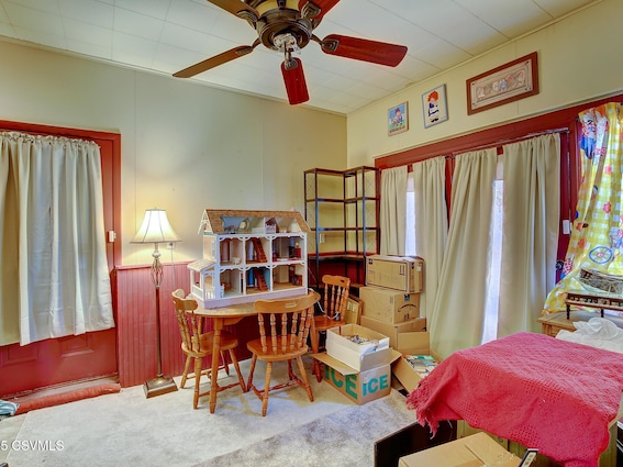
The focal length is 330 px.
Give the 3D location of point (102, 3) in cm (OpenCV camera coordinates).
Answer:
(-127, -140, 205)

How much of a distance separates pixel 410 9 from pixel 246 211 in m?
1.85

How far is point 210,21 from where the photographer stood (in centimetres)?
220

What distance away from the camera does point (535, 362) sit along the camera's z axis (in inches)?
40.4

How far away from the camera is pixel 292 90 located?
2.12 meters

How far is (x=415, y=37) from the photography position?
2.42 m

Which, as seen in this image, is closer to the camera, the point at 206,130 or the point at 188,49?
the point at 188,49

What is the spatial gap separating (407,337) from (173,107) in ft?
9.78

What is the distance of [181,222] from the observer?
10.2 feet

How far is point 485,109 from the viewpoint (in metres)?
2.69

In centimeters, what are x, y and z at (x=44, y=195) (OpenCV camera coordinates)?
(-202, -29, 256)

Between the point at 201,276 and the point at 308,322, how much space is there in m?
0.92

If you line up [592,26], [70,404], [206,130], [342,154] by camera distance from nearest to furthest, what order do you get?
[592,26], [70,404], [206,130], [342,154]

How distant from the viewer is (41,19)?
7.24ft

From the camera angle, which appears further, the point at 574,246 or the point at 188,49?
the point at 188,49

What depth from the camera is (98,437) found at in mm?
2150

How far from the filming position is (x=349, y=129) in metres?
4.12

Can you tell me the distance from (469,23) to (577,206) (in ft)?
4.66

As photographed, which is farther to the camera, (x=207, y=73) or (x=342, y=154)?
(x=342, y=154)

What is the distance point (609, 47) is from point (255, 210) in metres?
2.79

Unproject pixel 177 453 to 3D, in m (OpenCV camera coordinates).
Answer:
(-0.80, 1.31, 2.00)

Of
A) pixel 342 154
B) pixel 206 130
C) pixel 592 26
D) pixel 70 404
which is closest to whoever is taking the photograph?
pixel 592 26

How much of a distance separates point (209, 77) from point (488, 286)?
3019mm
